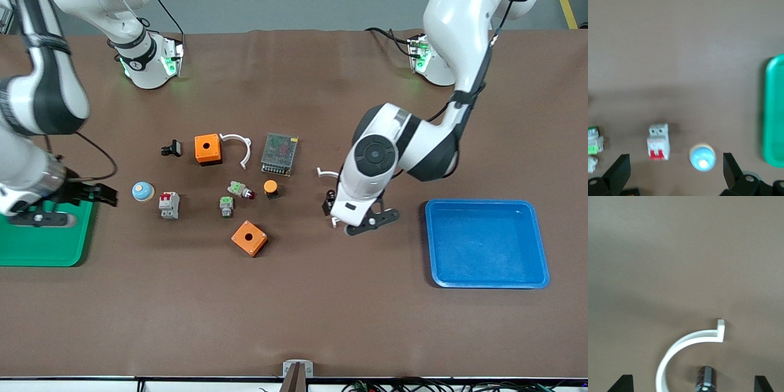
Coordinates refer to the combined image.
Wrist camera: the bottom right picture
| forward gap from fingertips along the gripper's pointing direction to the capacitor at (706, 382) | 10.4 cm. |
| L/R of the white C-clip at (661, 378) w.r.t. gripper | Left. |
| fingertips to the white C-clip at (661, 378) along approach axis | 13.1 cm. |
